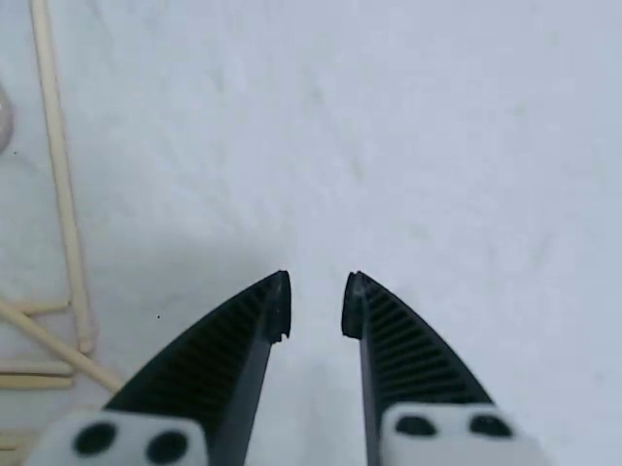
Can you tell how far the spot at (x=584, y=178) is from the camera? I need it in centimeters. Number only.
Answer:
16.9
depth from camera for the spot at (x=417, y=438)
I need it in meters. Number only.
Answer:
0.073
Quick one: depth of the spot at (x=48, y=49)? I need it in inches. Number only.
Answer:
7.3
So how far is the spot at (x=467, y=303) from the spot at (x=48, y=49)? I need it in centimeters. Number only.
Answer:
20.0
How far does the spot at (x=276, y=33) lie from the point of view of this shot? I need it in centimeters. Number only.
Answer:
17.8
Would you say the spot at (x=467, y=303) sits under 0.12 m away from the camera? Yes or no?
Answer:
no
